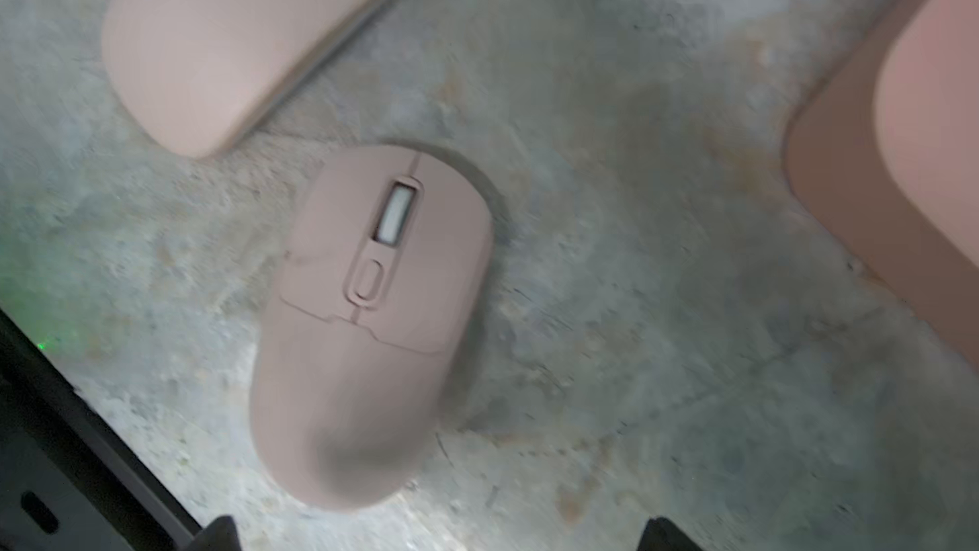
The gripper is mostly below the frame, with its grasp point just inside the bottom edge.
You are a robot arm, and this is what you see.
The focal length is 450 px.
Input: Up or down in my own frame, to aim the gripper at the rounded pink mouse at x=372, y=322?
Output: Up
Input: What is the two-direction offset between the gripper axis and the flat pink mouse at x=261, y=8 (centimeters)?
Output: Left by 5.2 cm and up by 9.8 cm
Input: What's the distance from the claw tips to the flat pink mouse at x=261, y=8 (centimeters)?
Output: 14.4 cm
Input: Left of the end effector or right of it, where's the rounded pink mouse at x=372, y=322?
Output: Left
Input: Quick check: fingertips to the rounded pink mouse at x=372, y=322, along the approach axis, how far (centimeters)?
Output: 4.4 cm
